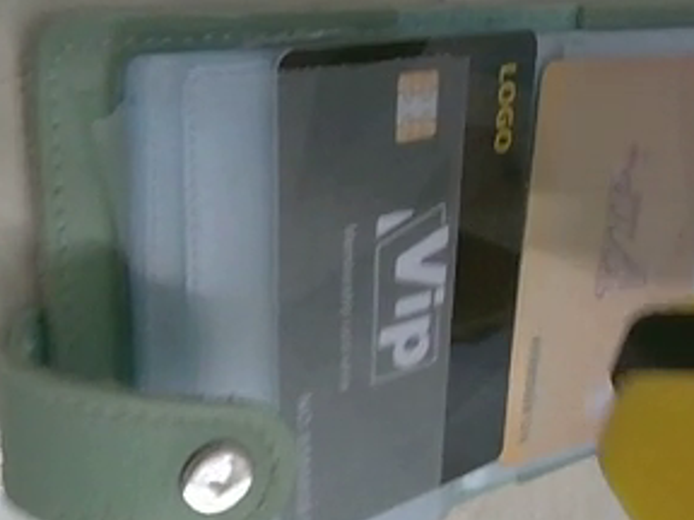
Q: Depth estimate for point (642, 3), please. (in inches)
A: Roughly 7.5in.
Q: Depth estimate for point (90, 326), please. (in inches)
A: Roughly 5.4in.
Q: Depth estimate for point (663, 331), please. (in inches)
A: Roughly 6.3in.
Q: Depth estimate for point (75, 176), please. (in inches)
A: Roughly 5.2in.
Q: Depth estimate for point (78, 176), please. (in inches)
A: Roughly 5.2in.
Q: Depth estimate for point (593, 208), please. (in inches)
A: Roughly 7.5in.
